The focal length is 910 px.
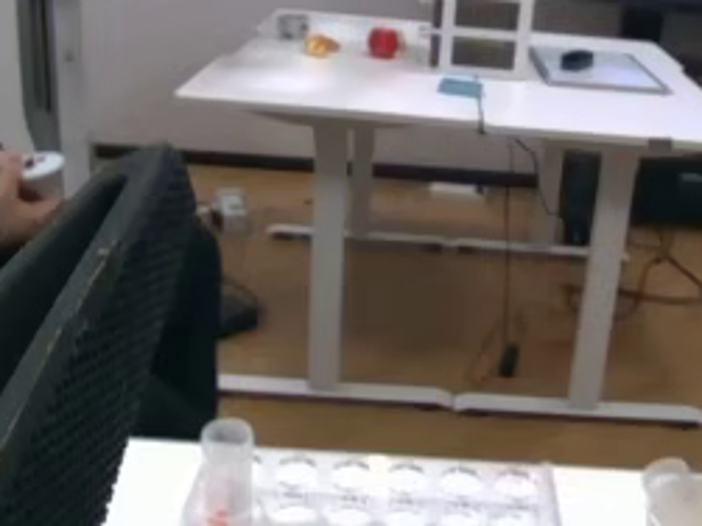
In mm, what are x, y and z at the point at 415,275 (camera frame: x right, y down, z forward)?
(203, 37, 2762)

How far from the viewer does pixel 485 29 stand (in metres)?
2.055

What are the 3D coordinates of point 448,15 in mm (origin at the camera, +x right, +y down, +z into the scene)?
(226, -564, 2034)

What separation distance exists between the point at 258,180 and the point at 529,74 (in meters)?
1.610

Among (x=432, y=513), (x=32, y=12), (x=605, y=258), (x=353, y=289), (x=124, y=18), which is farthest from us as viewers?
(x=124, y=18)

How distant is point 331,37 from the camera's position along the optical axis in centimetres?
229.1

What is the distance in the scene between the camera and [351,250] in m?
2.898

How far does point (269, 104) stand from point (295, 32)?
2.279 ft

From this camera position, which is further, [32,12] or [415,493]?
[32,12]

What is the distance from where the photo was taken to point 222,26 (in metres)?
3.402

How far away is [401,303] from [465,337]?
243 millimetres

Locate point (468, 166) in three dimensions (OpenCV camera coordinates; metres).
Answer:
(0.477, -0.386, 3.595)

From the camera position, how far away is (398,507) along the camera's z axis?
0.626 metres

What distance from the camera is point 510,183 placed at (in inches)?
141.18

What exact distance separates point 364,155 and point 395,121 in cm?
107.4

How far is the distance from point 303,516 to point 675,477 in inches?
9.79

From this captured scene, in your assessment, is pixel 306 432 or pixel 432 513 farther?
pixel 306 432

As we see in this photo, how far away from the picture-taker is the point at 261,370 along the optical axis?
2259 mm

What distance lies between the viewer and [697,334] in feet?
8.081

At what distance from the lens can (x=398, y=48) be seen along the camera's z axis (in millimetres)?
2265

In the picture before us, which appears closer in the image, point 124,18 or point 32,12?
point 32,12

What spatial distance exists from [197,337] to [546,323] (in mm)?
1223

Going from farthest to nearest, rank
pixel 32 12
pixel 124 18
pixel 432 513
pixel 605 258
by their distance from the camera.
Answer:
pixel 124 18 → pixel 32 12 → pixel 605 258 → pixel 432 513
